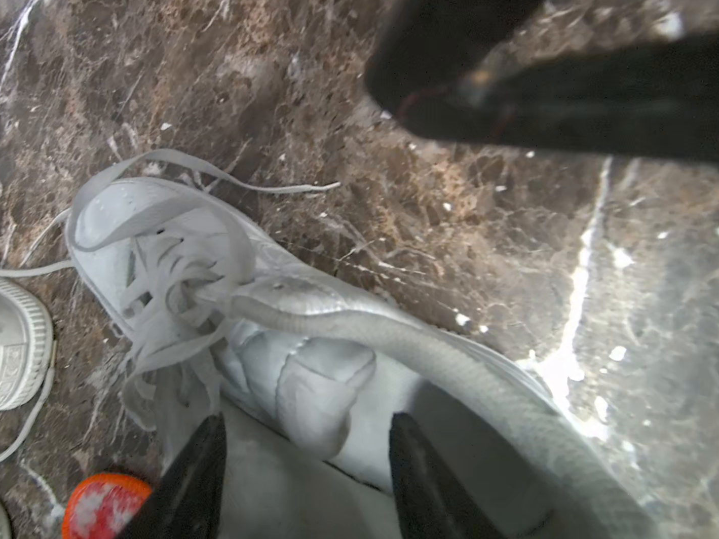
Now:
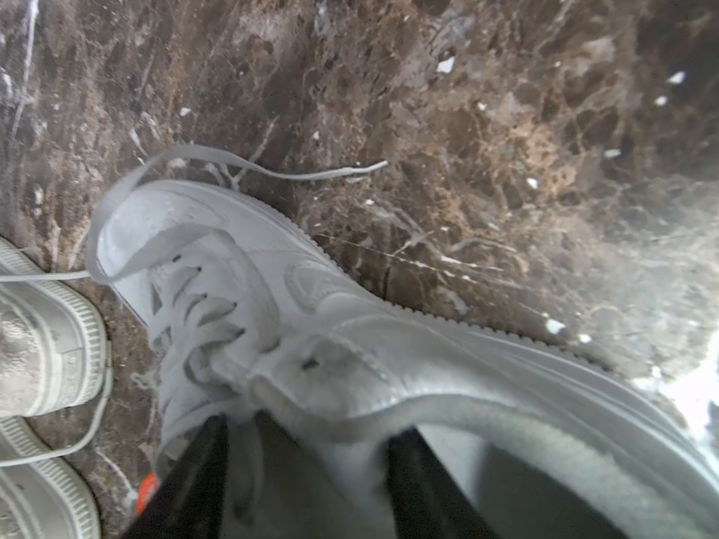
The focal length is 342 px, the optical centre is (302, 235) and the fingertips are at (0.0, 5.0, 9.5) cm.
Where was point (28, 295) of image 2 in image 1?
out of view
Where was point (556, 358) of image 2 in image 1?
[462, 338]
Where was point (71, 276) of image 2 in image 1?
[21, 274]
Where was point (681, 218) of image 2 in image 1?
[545, 238]
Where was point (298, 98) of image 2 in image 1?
[269, 125]
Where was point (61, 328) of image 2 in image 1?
[7, 320]
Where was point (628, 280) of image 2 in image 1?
[512, 282]
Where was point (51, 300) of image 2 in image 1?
out of view
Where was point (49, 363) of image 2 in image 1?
out of view
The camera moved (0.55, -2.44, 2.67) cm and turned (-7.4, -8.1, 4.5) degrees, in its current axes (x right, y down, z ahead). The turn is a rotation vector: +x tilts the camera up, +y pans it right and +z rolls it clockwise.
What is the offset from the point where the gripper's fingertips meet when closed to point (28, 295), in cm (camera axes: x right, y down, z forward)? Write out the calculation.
Same point in image 1: out of view, so can't triangulate
Depth ≈ 25.7 cm
Right of the camera ≈ -20.6 cm
Down from the camera ≈ 4.3 cm
From the fingertips = (right, down, depth) − fingertips = (-20.6, 4.3, 25.7) − (0.0, 5.0, 9.5) = (-20.6, -0.7, 16.2) cm
Would the fingertips close on that exact spot? no
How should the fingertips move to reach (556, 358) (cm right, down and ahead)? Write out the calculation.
Same point in image 1: (462, 338)
Lens distortion: small
Without the rotation = (462, 338) rotated by (7.4, 8.1, -4.5) degrees = (526, 282)
Parallax in y = 282 − 358 = -76 px
Pixels from centre = 282 − 235 = 47 px
Depth = (focal length × move down − pixels from centre × move ahead) ÷ parallax = (342 × (-2.44) − 47 × 2.67) ÷ (-76) = (-834.48 − 125.49) ÷ (-76) = -959.97 ÷ (-76) = 12.6 cm
Right of the camera ≈ 9.4 cm
Down from the camera ≈ 4.3 cm
From the fingertips = (right, down, depth) − fingertips = (9.4, 4.3, 12.6) − (0.0, 5.0, 9.5) = (9.4, -0.7, 3.1) cm
Would the fingertips close on that exact spot? no
